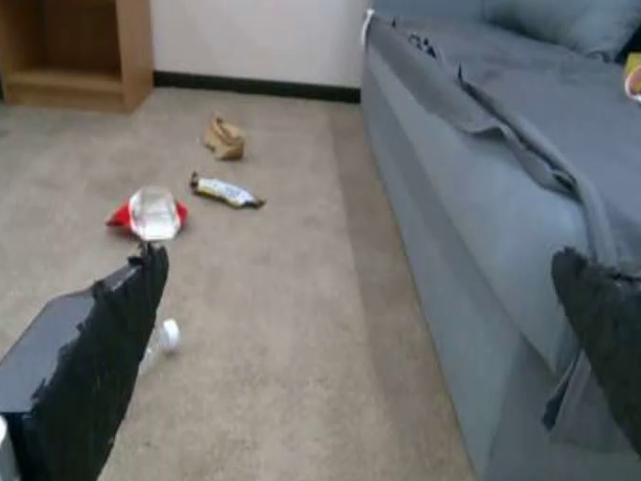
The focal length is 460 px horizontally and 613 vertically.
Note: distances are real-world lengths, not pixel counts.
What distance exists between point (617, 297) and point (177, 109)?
1.660m

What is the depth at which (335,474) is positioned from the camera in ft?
1.884

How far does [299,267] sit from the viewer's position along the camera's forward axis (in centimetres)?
93.3

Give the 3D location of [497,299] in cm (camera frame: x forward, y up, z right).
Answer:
(53.4, -5.3, 20.7)

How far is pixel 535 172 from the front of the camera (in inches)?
18.44

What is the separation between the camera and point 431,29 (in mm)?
1159

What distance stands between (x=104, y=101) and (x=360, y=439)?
51.79 inches

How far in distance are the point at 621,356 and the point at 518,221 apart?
396 millimetres

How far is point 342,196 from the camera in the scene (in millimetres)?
1208

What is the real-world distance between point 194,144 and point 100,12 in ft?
2.071

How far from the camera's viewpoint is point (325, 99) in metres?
1.885

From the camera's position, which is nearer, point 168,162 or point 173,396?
point 173,396

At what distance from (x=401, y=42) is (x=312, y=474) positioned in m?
0.749

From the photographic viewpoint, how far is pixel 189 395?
0.649 m

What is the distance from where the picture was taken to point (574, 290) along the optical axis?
11.4 centimetres

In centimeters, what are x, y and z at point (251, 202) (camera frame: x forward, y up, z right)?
(110.5, 6.7, -16.5)

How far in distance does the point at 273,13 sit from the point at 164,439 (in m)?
1.455

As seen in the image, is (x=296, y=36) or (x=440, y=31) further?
(x=296, y=36)

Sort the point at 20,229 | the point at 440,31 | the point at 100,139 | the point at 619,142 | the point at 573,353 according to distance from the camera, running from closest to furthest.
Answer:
the point at 573,353 < the point at 619,142 < the point at 20,229 < the point at 440,31 < the point at 100,139

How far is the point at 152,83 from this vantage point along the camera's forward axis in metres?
1.783

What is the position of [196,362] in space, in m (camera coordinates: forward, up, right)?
(0.702, -0.142, -0.192)

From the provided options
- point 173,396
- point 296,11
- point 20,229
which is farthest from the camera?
point 296,11
